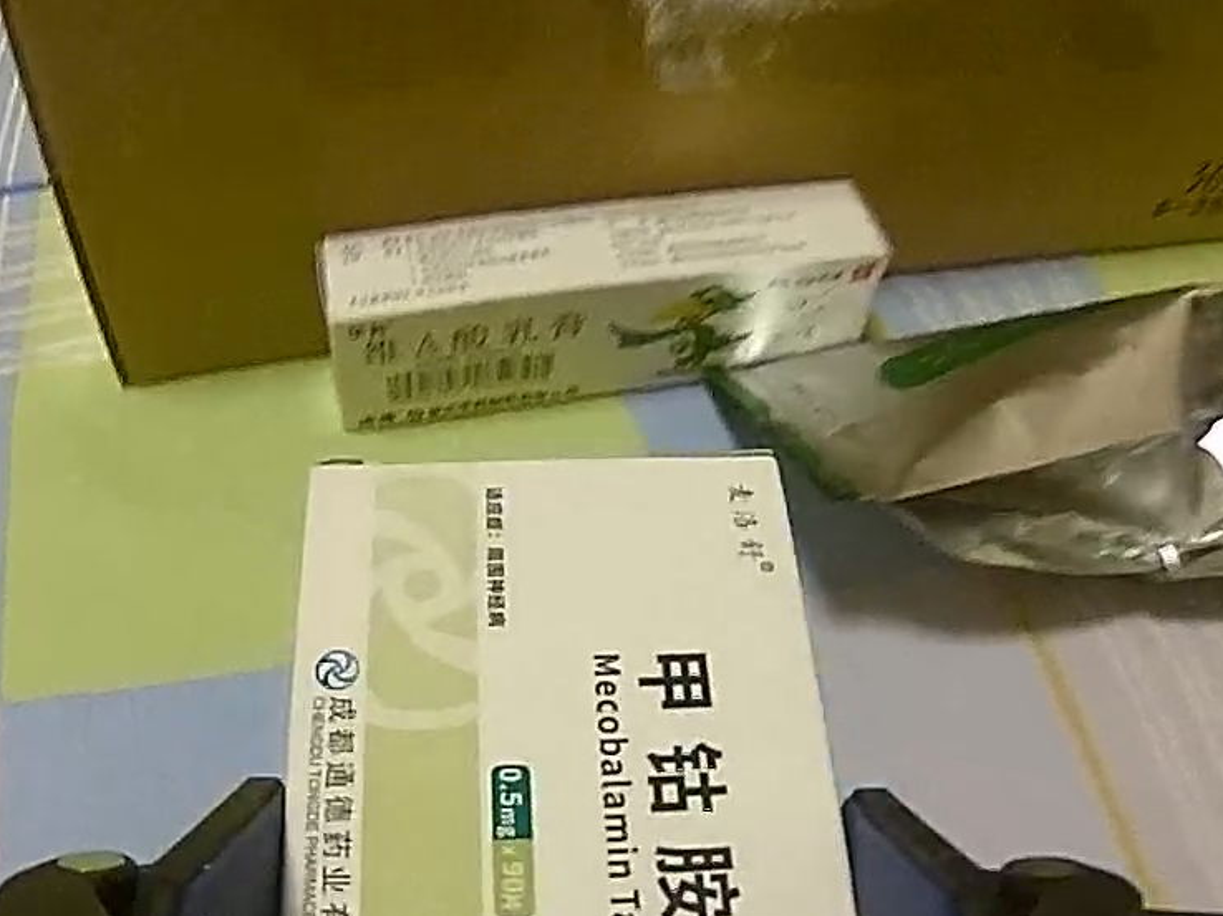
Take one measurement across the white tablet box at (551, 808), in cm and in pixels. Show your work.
Actual span: about 6.8 cm
Opposite edges: (288, 802), (840, 815)
Span in the image = sqrt((840 - 288)^2 + (815 - 802)^2) = 552 px
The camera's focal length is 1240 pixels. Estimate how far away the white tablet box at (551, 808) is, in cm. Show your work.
Depth = focal length * actual span / span in the image = 1240 * 6.8 / 552 = 15.3 cm
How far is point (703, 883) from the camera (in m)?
0.142
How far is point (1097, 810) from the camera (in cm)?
23.2
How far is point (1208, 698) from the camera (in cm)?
24.8
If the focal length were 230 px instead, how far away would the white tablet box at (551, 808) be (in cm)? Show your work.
Depth = focal length * actual span / span in the image = 230 * 6.8 / 552 = 2.8 cm
